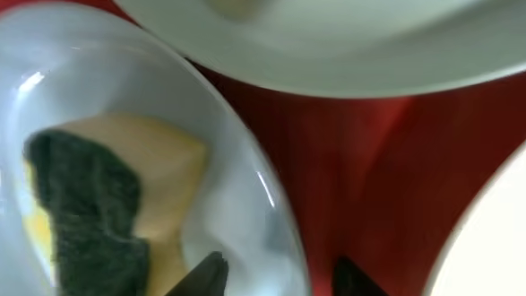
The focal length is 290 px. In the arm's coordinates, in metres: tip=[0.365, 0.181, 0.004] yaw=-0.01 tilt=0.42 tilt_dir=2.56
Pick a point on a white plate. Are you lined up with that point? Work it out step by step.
White plate: at (513, 251)
Going straight down, the gripper lands at: (284, 256)
Gap right in the image ≈ 0.064 m
Gap up in the image ≈ 0.016 m
Image right, in the arm's axes = (cos(yaw), sin(yaw)) = (cos(-0.01), sin(-0.01)) = (1.000, -0.010)
Image up, in the arm's axes = (-sin(yaw), cos(yaw)) = (0.010, 1.000)
Move = gap right × image right + gap up × image up = 0.064 × (1.000, -0.010) + 0.016 × (0.010, 1.000) = (0.064, 0.015) m
Target = tip + move = (0.365, 0.181) + (0.064, 0.015) = (0.429, 0.196) m
Length of the move = √(0.064² + 0.015²) = 0.066 m
Lined up (within 0.02 m)? 0.066 ≥ 0.02, so no
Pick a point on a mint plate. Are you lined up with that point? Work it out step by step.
Mint plate: at (352, 44)
Going straight down, the gripper lands at: (284, 256)
Gap right in the image ≈ 0.020 m
Gap up in the image ≈ 0.069 m
Image right, in the arm's axes = (cos(yaw), sin(yaw)) = (cos(-0.01), sin(-0.01)) = (1.000, -0.010)
Image up, in the arm's axes = (-sin(yaw), cos(yaw)) = (0.010, 1.000)
Move = gap right × image right + gap up × image up = 0.020 × (1.000, -0.010) + 0.069 × (0.010, 1.000) = (0.021, 0.069) m
Target = tip + move = (0.365, 0.181) + (0.021, 0.069) = (0.386, 0.250) m
Length of the move = √(0.021² + 0.069²) = 0.072 m
Lined up (within 0.02 m)? 0.072 ≥ 0.02, so no
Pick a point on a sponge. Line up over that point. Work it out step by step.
Sponge: at (91, 223)
Going straight down, the gripper lands at: (284, 256)
Gap right in the image ≈ -0.052 m
Gap up in the image ≈ 0.015 m
Image right, in the arm's axes = (cos(yaw), sin(yaw)) = (cos(-0.01), sin(-0.01)) = (1.000, -0.010)
Image up, in the arm's axes = (-sin(yaw), cos(yaw)) = (0.010, 1.000)
Move = gap right × image right + gap up × image up = -0.052 × (1.000, -0.010) + 0.015 × (0.010, 1.000) = (-0.052, 0.016) m
Target = tip + move = (0.365, 0.181) + (-0.052, 0.016) = (0.313, 0.197) m
Length of the move = √((-0.052)² + 0.016²) = 0.054 m
Lined up before moving (within 0.02 m)? 0.054 ≥ 0.02, so no
